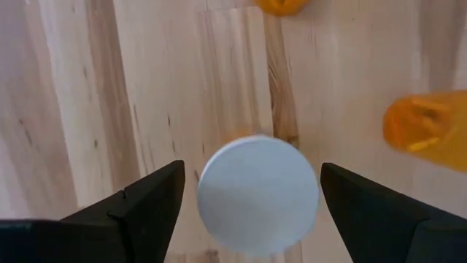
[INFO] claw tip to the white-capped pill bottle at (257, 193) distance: 0.9 inches.
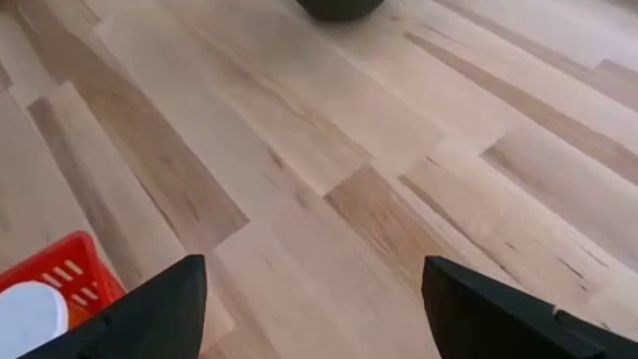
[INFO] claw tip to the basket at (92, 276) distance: 7.0 inches.
